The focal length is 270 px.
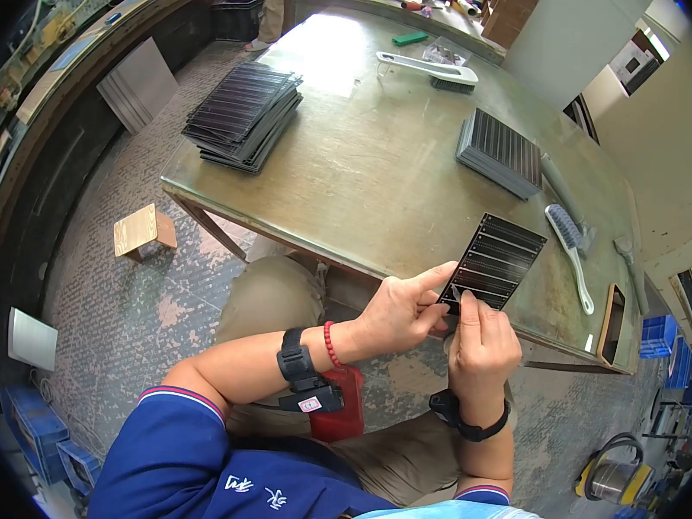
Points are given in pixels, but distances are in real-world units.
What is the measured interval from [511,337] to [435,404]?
0.462ft

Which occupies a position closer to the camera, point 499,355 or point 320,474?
point 499,355

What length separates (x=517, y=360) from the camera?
8.53 inches

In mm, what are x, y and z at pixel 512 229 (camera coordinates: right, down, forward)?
(167, -29, 227)

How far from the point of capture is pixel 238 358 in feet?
0.85

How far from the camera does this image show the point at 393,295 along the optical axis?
0.25 metres

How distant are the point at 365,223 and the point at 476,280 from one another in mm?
145

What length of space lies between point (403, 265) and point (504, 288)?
0.13 m

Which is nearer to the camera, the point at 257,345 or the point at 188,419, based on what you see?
the point at 188,419

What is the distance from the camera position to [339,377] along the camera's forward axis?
0.82m

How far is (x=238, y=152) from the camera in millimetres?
258

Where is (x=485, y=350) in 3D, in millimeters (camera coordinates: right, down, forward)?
(129, 86, 213)

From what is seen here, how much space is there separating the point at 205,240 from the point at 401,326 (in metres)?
1.05

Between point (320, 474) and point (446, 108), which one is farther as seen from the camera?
point (446, 108)

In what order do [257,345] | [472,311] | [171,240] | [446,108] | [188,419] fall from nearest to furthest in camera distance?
[188,419] < [472,311] < [257,345] < [446,108] < [171,240]

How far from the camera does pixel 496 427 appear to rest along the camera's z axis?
0.23 metres

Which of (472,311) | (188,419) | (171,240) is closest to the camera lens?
(188,419)

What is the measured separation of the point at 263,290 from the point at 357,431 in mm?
426

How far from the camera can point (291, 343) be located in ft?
0.88

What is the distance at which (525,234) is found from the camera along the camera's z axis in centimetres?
23.0

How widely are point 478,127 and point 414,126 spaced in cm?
9.7

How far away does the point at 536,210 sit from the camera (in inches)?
13.80

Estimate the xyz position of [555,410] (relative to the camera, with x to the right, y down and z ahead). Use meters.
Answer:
(1.239, 0.919, 1.015)
